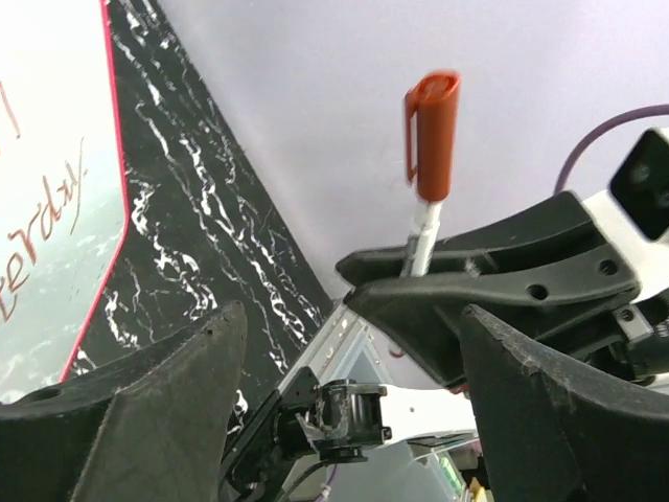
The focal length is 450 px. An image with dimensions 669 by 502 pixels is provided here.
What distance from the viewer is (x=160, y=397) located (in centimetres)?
9.1

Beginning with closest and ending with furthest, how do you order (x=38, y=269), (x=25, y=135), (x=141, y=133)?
(x=25, y=135) → (x=38, y=269) → (x=141, y=133)

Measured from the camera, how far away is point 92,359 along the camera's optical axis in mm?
422

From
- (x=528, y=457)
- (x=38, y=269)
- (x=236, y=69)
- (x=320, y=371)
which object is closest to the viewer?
(x=528, y=457)

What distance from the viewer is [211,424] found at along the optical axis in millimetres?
118

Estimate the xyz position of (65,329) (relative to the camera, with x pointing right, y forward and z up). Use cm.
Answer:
(-20.6, 35.4, -6.1)

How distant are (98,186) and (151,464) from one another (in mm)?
318

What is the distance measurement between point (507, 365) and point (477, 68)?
0.556 m

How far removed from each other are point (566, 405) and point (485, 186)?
1.946 ft

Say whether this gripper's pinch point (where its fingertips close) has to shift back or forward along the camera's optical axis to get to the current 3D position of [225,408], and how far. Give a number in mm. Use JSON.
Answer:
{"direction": "back", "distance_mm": 20}

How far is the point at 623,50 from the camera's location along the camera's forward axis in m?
0.497

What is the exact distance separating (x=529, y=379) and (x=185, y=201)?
55.4 cm

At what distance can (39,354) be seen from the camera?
0.316 meters

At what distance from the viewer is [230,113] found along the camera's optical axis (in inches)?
28.15

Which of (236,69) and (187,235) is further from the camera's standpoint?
(236,69)

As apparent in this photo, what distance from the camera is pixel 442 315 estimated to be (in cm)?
18.7

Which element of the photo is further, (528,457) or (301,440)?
(301,440)

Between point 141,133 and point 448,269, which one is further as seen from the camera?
point 141,133

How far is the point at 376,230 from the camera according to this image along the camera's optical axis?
0.720 meters

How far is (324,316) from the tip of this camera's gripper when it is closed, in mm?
599

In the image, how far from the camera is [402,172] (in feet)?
2.180

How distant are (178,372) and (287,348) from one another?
556 millimetres

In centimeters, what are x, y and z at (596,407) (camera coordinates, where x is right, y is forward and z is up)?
(3.8, 6.3, -2.3)

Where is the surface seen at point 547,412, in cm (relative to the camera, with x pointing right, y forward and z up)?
(3.7, 7.5, -2.8)

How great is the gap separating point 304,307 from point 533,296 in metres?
0.538

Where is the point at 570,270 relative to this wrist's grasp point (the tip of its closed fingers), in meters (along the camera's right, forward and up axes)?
(0.096, 0.039, 0.011)

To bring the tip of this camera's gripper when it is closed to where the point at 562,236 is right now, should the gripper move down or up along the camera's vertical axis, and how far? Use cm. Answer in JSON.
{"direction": "up", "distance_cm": 2.6}
